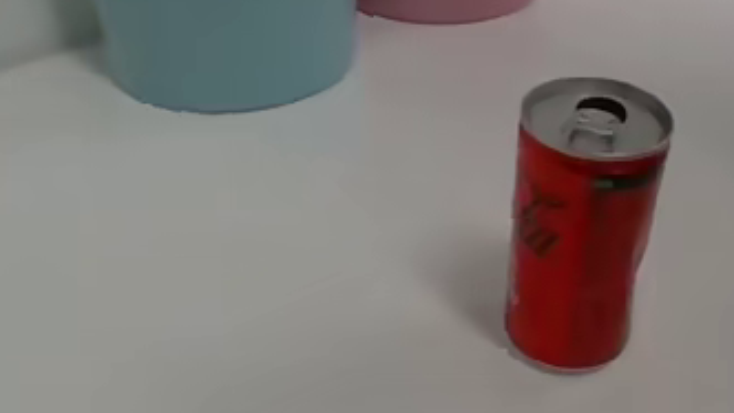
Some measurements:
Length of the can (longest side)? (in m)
Around 0.112 m long.
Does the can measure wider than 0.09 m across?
No.
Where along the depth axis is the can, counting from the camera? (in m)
It's about 0.292 m away.
